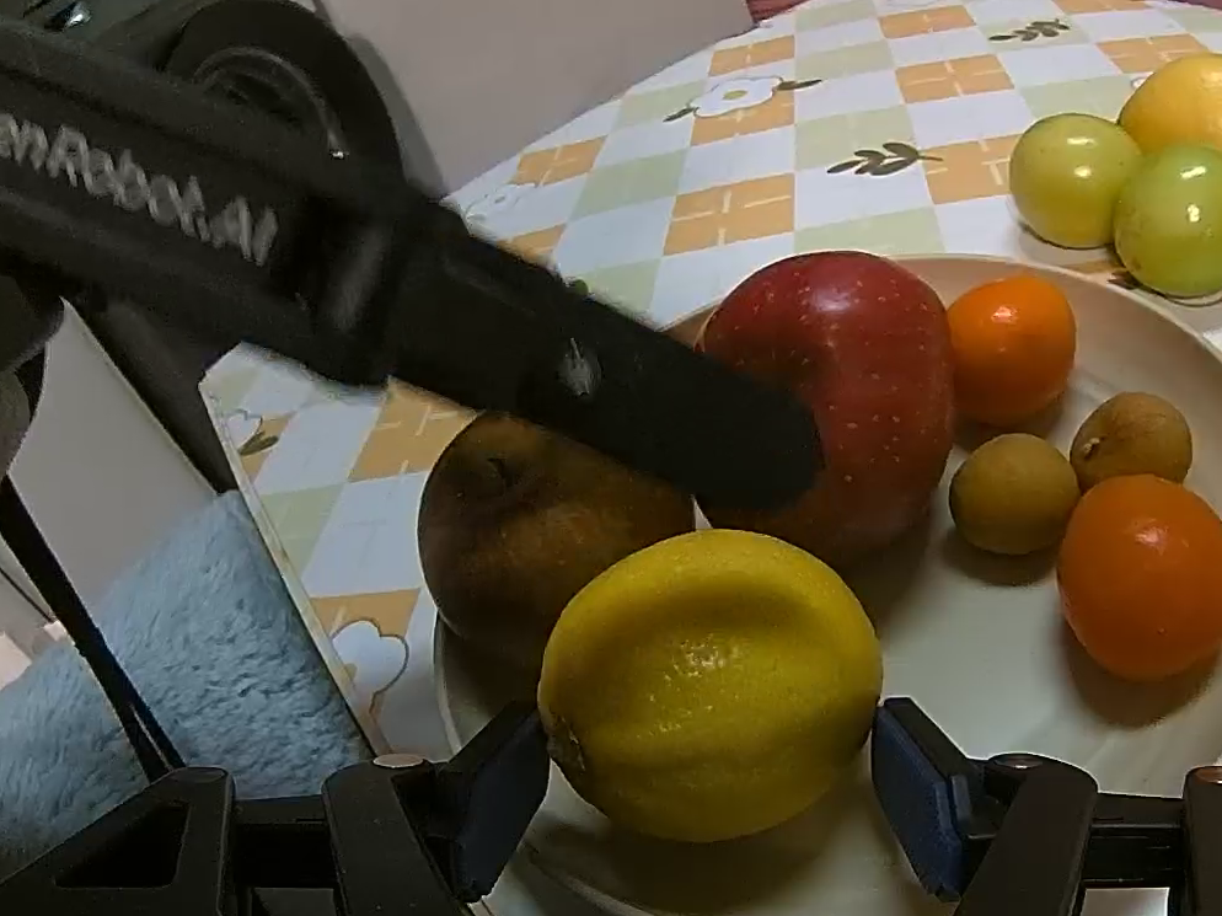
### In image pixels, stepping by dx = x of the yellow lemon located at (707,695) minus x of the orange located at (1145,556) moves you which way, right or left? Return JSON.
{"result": "left"}

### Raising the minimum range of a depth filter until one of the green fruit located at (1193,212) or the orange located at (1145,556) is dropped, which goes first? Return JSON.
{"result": "the orange"}

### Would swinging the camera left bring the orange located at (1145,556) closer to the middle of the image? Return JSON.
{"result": "no"}

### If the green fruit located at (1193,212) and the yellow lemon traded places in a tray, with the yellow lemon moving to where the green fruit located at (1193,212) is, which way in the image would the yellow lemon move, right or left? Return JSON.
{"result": "right"}

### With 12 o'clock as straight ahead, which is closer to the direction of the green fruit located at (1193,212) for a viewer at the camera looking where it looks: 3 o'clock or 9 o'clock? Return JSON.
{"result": "3 o'clock"}

